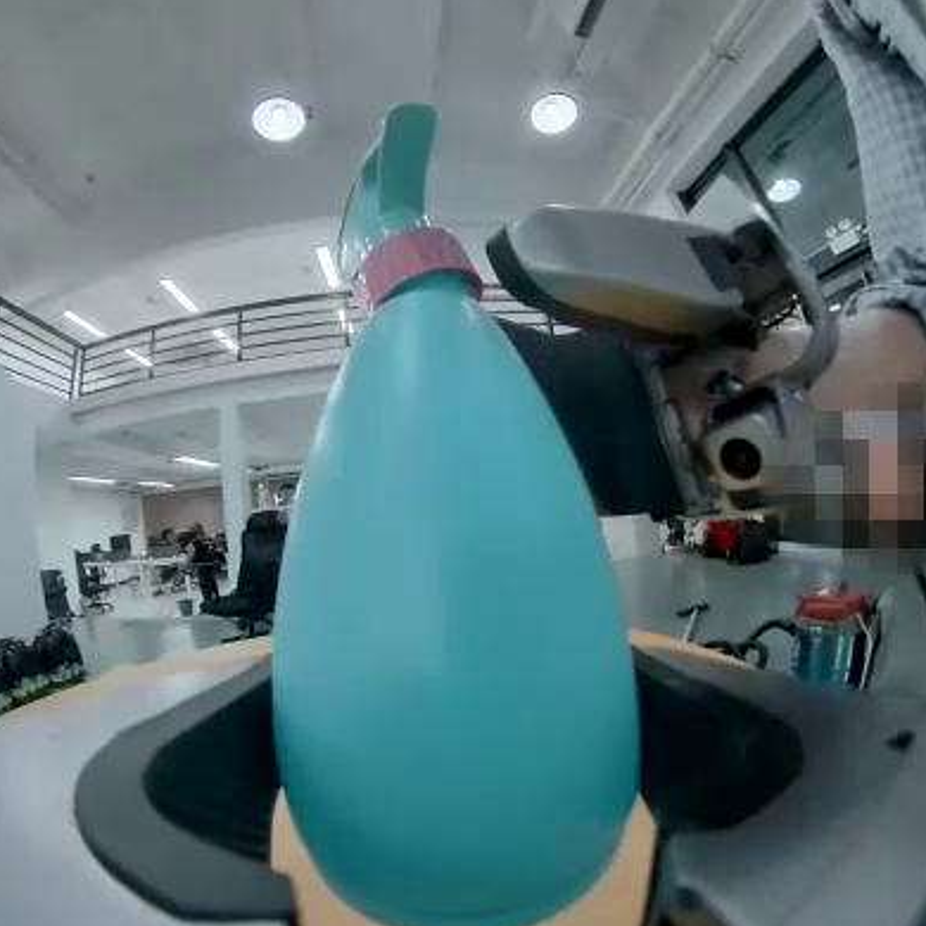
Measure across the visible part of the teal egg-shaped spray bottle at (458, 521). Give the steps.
Real span ≈ 5.7 cm
Endpoints: (293, 521), (597, 521)
Apparent span = 597 − 293 = 304 px
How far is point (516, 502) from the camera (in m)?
0.060
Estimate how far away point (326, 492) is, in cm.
6.5
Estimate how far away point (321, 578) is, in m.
0.061
